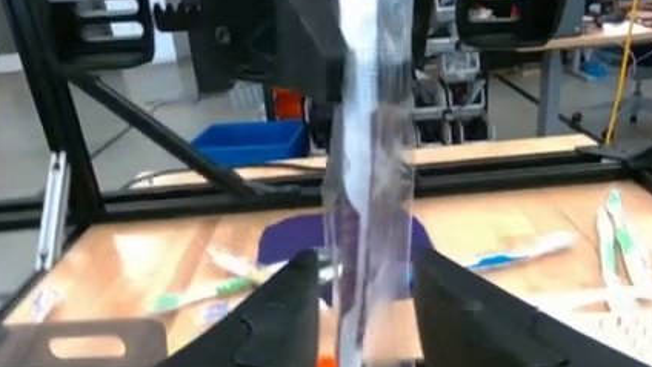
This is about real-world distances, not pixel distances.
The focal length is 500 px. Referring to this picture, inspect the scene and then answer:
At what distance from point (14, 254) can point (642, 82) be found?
150.61 inches

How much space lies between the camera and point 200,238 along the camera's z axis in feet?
2.006

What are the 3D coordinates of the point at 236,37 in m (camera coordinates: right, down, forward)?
(-0.028, -0.046, 0.154)

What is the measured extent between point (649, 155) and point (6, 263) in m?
2.640

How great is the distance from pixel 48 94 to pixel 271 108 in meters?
2.214

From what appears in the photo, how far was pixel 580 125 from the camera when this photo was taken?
316.5 cm

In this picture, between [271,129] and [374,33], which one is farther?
[271,129]

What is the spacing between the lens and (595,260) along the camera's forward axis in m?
0.489

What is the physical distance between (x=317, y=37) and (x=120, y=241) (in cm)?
58.7

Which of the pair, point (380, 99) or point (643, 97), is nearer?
point (380, 99)

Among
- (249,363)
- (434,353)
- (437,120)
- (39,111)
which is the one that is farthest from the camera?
(437,120)

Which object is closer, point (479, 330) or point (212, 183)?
point (479, 330)

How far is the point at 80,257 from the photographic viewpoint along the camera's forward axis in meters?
0.597

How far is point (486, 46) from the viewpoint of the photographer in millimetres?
198

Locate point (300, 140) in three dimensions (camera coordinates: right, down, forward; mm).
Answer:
(-124, -207, 2390)

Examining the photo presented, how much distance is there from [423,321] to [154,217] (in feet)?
2.055

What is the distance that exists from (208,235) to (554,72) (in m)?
2.243

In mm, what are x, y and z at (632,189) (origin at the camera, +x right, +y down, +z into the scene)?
(377, 8, 614)

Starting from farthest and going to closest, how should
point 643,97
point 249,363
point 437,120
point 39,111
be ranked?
1. point 643,97
2. point 437,120
3. point 39,111
4. point 249,363

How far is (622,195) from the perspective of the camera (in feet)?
1.971

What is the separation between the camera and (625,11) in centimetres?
225.6

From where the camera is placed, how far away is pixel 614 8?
90.16 inches

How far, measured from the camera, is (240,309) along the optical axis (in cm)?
7.4
